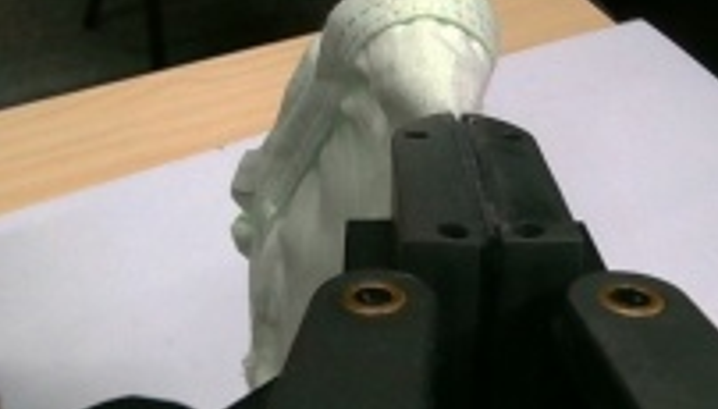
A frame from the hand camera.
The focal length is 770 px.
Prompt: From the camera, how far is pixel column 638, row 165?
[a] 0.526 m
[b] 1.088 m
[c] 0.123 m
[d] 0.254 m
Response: a

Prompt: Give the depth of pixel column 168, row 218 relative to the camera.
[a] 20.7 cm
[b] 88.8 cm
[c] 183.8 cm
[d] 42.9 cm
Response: d

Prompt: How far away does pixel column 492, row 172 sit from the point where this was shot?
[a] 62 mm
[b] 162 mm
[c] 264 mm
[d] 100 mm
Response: d

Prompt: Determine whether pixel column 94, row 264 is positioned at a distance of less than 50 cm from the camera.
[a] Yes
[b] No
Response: a

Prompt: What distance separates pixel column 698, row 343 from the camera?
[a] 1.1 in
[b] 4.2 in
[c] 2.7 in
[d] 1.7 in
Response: c

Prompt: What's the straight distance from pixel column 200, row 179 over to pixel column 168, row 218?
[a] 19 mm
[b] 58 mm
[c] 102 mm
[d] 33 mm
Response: d

